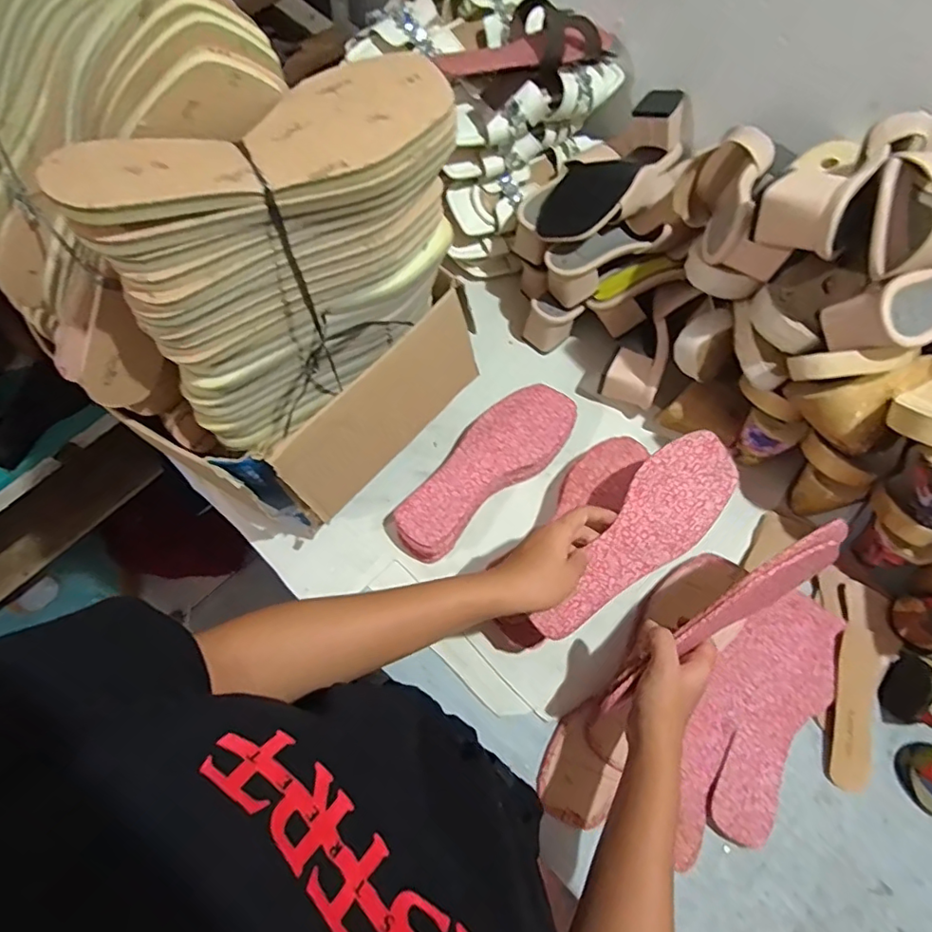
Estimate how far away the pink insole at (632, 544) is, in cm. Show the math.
Opposite edges: (707, 431), (554, 640)
True size ≈ 23.6 cm
Apparent size = √((707 - 554)² + (640 - 431)²) = 259 px
Focal length ≈ 550 px
Depth = focal length · true size / apparent size = 550 · 23.6 / 259 = 50.1 cm
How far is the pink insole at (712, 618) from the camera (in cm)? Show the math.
Opposite edges: (605, 694), (846, 535)
True size ≈ 24.6 cm
Apparent size = √((846 - 605)² + (694 - 535)²) = 289 px
Depth = focal length · true size / apparent size = 550 · 24.6 / 289 = 46.8 cm
